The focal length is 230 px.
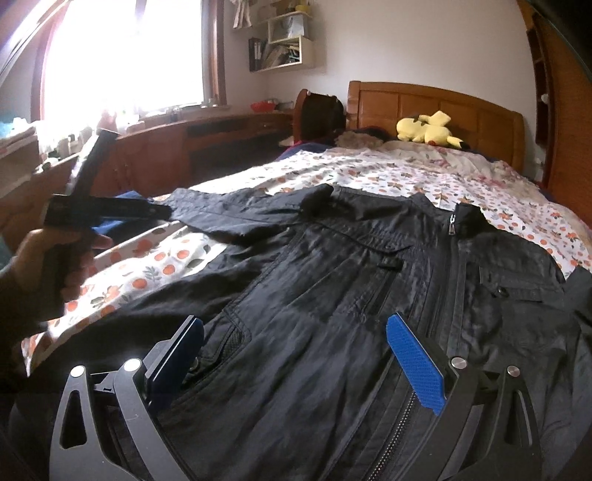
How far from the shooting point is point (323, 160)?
93.7 cm

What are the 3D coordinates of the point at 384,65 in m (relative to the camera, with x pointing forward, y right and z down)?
(1.274, 0.713, -1.502)

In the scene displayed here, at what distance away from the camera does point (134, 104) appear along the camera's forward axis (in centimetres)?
88.7

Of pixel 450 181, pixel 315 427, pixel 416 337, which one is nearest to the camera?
pixel 416 337

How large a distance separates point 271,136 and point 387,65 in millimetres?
1159

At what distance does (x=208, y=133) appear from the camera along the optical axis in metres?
1.149

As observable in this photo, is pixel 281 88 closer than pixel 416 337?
No

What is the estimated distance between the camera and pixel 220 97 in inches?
58.96

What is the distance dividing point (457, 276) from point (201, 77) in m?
2.134

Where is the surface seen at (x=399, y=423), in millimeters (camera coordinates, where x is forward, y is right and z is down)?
(103, 66, 110)

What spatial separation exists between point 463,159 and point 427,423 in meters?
1.407

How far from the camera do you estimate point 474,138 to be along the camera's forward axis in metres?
1.115

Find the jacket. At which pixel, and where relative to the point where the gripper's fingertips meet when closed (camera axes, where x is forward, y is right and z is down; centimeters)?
(333,281), offset (10.1, 3.6, -0.5)

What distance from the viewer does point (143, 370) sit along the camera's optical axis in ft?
0.203

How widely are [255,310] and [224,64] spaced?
2.075 m

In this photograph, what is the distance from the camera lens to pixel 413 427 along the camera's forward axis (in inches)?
3.85

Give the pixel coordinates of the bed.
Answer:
(500, 207)

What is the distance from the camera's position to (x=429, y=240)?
0.303m

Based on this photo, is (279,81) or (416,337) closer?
(416,337)

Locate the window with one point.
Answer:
(122, 52)
